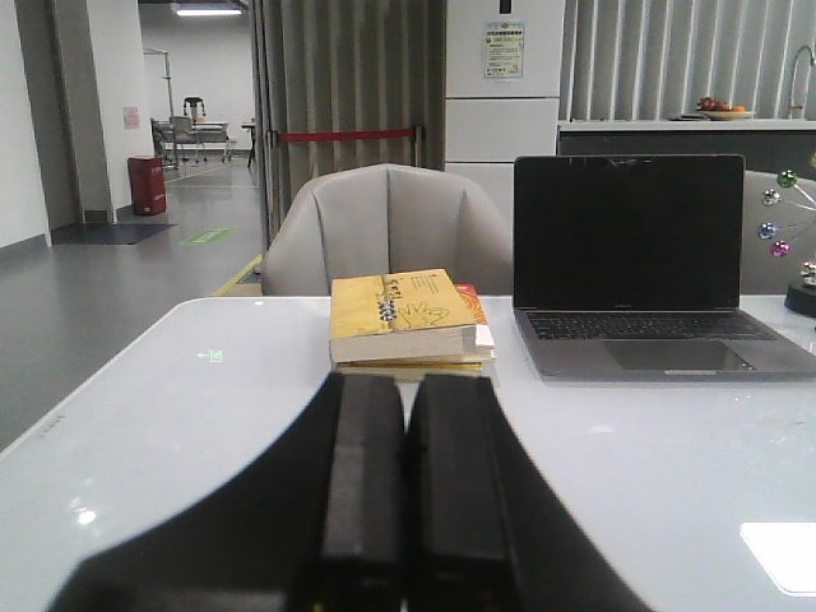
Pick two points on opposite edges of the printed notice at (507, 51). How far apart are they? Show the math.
Real size ≈ 20.0 cm
Endpoints: (485, 51), (523, 51)
Size in the image = 523 - 485 = 38 px
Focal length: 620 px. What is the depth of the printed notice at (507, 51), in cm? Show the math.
Depth = focal length · real size / size in the image = 620 · 20.0 / 38 = 326.3 cm
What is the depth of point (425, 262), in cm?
123.8
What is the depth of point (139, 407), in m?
0.617
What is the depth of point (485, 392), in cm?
10.9
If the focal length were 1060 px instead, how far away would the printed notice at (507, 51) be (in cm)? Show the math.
Depth = focal length · real size / size in the image = 1060 · 20.0 / 38 = 557.9 cm
